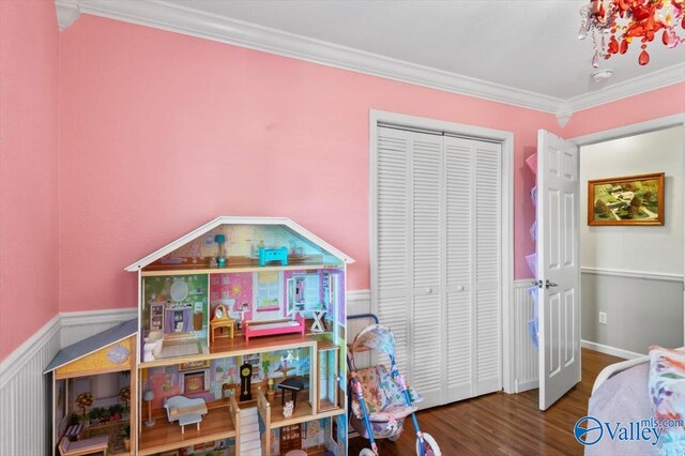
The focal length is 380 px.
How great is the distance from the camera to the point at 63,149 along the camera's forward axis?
186 cm

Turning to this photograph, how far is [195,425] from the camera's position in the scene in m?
1.87

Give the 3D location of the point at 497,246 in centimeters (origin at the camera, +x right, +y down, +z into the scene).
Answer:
(130, 16, 323)

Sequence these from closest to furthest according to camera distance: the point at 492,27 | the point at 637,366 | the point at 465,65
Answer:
the point at 637,366 → the point at 492,27 → the point at 465,65

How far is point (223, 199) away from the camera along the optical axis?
2.20 metres

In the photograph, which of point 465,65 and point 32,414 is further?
point 465,65

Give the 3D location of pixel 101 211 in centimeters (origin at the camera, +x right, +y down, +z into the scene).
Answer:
(-121, -8, 193)

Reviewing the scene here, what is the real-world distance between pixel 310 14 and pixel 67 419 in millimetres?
2360

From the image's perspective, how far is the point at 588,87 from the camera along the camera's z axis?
313 cm

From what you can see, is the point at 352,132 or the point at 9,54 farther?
the point at 352,132

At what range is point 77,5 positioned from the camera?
1824 millimetres

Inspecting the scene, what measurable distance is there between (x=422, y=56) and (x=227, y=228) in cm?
173

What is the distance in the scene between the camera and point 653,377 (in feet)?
5.08

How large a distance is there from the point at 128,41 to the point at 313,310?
1764 mm

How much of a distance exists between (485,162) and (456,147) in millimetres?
324

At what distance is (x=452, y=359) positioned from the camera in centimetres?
300

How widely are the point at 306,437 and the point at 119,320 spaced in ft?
4.14

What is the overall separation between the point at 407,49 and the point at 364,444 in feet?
8.46

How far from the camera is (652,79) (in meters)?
2.88

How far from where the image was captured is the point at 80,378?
1828 mm

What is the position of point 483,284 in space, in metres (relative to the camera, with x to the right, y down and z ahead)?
(1.15, 0.46, 3.15)

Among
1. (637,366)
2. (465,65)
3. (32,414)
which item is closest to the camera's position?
(32,414)

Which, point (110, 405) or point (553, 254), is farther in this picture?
point (553, 254)
